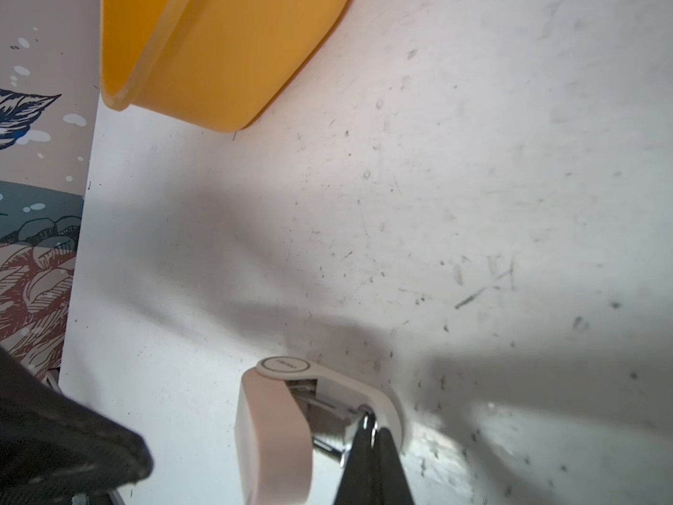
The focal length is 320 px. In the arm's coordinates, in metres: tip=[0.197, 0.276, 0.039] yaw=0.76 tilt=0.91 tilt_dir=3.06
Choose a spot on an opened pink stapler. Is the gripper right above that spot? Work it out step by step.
Opened pink stapler: pixel (273, 444)
Spot straight below the gripper: (417, 421)
Gap right in the picture: about -0.018 m
Gap up in the picture: about 0.002 m
Picture right, in the arm's axes = (cos(yaw), sin(yaw)) = (cos(0.76), sin(0.76)) = (0.725, 0.689)
Picture up, in the arm's axes = (-sin(yaw), cos(yaw)) = (-0.689, 0.725)
Move = gap right * picture right + gap up * picture up = -0.018 * (0.725, 0.689) + 0.002 * (-0.689, 0.725) = (-0.014, -0.011) m
Target = tip + move = (0.197, 0.276) + (-0.014, -0.011) = (0.183, 0.265) m
Length of the move = sqrt((-0.014)^2 + (-0.011)^2) = 0.018 m
Lined up (within 0.02 m)? 0.018 < 0.02, so yes
